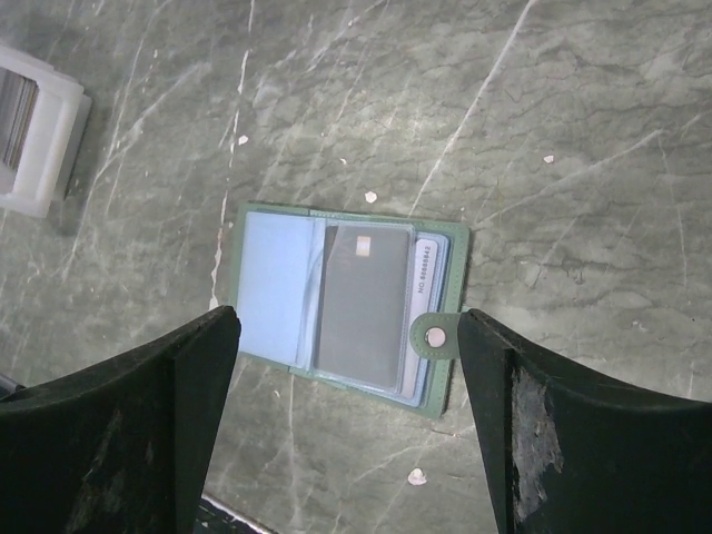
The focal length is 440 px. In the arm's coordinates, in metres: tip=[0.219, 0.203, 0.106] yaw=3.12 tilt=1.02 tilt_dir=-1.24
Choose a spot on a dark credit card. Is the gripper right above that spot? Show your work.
Dark credit card: at (362, 295)
Spot straight below the gripper: (446, 302)
Error right in the picture ≈ -0.051 m
Error up in the picture ≈ 0.003 m
Picture right, in the arm's axes = (cos(yaw), sin(yaw)) = (cos(3.12), sin(3.12)) = (-1.000, 0.022)
Picture up, in the arm's axes = (-sin(yaw), cos(yaw)) = (-0.022, -1.000)
Move = error right × picture right + error up × picture up = -0.051 × (-1.000, 0.022) + 0.003 × (-0.022, -1.000) = (0.051, -0.004) m
New position = tip + move = (0.219, 0.203) + (0.051, -0.004) = (0.270, 0.199) m
Length of the move = √(0.051² + (-0.004)²) = 0.051 m
Lined up (within 0.02 m)? 0.051 ≥ 0.02, so no
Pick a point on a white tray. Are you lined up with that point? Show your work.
White tray: at (50, 146)
Spot straight below the gripper: (446, 302)
Error right in the picture ≈ -0.327 m
Error up in the picture ≈ 0.122 m
Picture right, in the arm's axes = (cos(yaw), sin(yaw)) = (cos(3.12), sin(3.12)) = (-1.000, 0.022)
Picture up, in the arm's axes = (-sin(yaw), cos(yaw)) = (-0.022, -1.000)
Move = error right × picture right + error up × picture up = -0.327 × (-1.000, 0.022) + 0.122 × (-0.022, -1.000) = (0.324, -0.129) m
New position = tip + move = (0.219, 0.203) + (0.324, -0.129) = (0.543, 0.074) m
Length of the move = √(0.324² + (-0.129)²) = 0.349 m
Lined up (within 0.02 m)? 0.349 ≥ 0.02, so no
